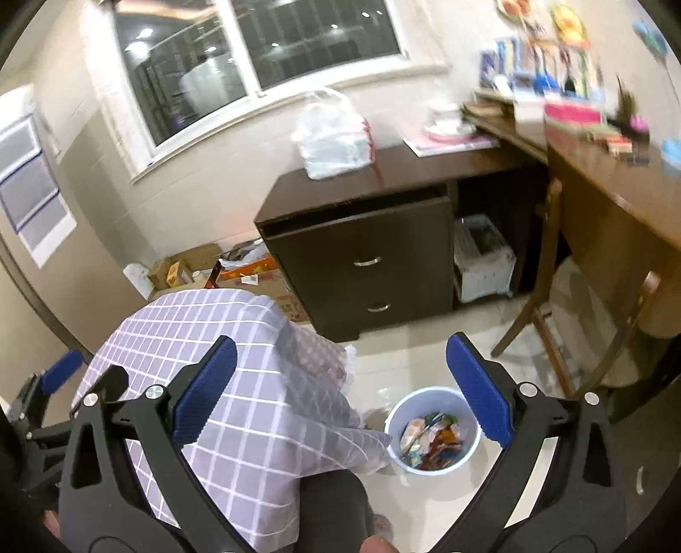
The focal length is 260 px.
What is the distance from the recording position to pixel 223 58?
2.801 ft

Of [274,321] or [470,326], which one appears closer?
[274,321]

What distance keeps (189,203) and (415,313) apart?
1.21 m

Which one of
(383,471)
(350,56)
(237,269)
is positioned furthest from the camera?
(237,269)

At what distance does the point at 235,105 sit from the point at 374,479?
1.59m

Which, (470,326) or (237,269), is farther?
(237,269)

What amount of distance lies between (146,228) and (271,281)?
0.94 m

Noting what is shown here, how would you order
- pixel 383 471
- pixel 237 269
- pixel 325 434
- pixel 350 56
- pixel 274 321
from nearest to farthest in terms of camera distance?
1. pixel 325 434
2. pixel 274 321
3. pixel 383 471
4. pixel 350 56
5. pixel 237 269

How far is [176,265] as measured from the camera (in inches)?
51.72

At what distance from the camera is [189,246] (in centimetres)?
135.5

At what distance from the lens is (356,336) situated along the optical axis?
3.679ft

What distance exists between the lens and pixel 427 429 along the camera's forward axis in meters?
0.67

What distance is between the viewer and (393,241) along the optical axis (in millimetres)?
781

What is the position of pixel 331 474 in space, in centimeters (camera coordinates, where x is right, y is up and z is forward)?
(-1.4, -27.8, 26.2)

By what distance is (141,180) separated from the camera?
41.88 inches

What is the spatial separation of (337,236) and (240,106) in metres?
0.80

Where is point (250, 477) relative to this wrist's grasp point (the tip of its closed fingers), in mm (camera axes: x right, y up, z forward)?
(-91, -177, 53)

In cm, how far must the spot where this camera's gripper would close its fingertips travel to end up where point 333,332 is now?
101.5

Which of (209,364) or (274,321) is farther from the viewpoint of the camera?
(274,321)

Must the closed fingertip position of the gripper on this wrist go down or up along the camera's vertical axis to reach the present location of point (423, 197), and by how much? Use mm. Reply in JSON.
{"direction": "up", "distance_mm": 220}

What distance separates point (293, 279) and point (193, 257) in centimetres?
86.5

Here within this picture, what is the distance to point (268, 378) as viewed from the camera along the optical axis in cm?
27.5

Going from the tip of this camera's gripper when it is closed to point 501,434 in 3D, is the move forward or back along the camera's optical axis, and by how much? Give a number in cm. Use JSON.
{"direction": "back", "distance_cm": 7.3}

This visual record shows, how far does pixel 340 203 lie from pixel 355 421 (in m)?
0.56

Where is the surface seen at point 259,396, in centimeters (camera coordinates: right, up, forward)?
(-9.3, -15.2, 25.9)

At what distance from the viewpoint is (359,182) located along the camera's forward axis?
0.77 meters

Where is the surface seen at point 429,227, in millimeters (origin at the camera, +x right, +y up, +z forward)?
(256, 103, 741)
